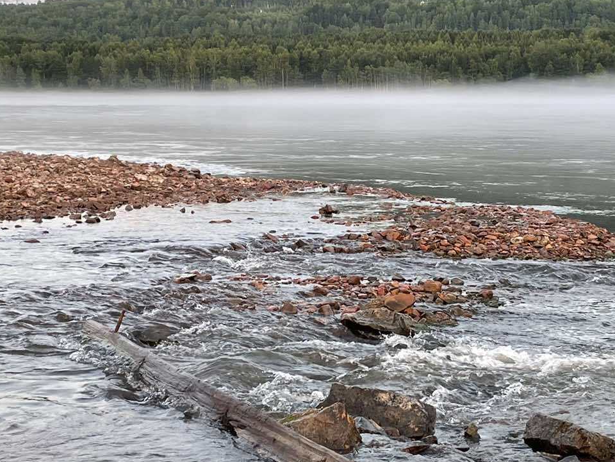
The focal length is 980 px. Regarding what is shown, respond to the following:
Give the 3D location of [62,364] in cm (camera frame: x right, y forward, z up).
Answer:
(-331, 1330, -179)

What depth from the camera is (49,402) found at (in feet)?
37.9

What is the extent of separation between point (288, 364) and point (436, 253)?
31.2ft

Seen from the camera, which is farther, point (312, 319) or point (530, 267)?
point (530, 267)

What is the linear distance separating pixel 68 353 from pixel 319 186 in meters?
24.2

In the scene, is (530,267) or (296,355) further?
(530,267)

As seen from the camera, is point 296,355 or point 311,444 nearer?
point 311,444

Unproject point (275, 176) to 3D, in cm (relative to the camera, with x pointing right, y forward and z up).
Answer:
(-138, 4198, 232)

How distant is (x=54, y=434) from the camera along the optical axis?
1045 cm

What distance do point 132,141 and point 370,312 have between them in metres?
54.0

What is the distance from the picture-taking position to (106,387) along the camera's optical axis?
12.2 meters

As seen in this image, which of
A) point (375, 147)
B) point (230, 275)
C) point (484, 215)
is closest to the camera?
point (230, 275)

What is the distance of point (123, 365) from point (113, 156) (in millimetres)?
30862

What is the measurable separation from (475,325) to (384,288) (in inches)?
106

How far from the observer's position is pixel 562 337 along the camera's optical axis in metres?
15.0

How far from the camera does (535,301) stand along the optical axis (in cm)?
1781

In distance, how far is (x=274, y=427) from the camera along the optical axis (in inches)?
387

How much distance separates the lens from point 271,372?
13227mm

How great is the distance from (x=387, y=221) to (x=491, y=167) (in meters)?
21.0

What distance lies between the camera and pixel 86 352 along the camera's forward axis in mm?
13881

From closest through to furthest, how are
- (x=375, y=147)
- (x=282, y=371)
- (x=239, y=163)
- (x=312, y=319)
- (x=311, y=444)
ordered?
(x=311, y=444) → (x=282, y=371) → (x=312, y=319) → (x=239, y=163) → (x=375, y=147)

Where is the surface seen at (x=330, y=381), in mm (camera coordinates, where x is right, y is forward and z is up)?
(305, 12825, -1958)

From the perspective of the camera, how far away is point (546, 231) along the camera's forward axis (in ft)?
80.5
